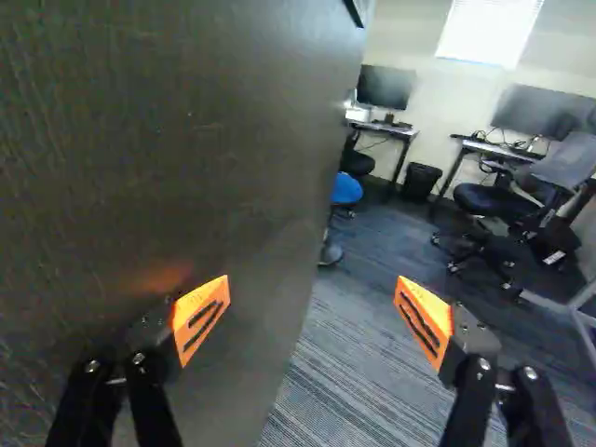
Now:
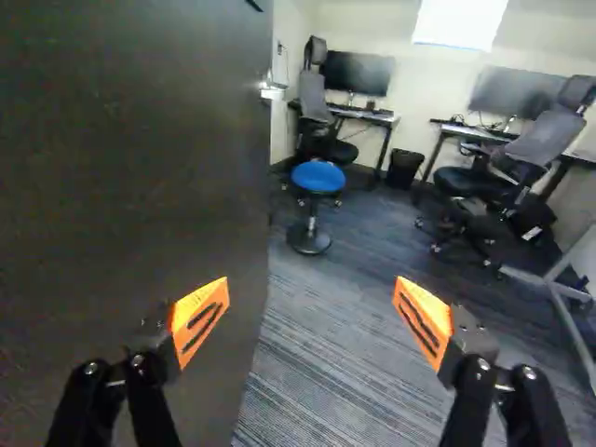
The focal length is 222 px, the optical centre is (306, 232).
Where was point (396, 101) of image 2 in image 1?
[415, 114]
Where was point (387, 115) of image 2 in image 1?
[406, 128]
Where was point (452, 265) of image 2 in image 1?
[469, 287]
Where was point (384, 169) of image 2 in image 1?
[399, 182]
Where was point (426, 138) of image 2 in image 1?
[446, 153]
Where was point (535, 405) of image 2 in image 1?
on the gripper
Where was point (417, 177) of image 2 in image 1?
[434, 192]
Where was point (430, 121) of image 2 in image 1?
[451, 136]
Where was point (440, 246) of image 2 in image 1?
[457, 265]
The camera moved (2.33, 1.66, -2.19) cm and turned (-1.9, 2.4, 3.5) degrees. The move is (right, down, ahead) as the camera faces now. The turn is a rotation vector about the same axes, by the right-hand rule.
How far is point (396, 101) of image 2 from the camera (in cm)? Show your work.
Same point in image 1: (415, 114)
Lens distortion: small
With the camera's turn undone = (415, 114) rotated by (1.9, -2.4, -3.5) degrees = (398, 101)
Shift in x = 398 - 396 = 2 px, too small to triangulate
Depth ≈ 247.3 cm
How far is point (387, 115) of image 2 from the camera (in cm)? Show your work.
Same point in image 1: (406, 128)
Lens distortion: small
With the camera's turn undone = (406, 128) rotated by (1.9, -2.4, -3.5) degrees = (390, 115)
Shift in x = 390 - 387 = 3 px, too small to triangulate
Depth ≈ 241.1 cm
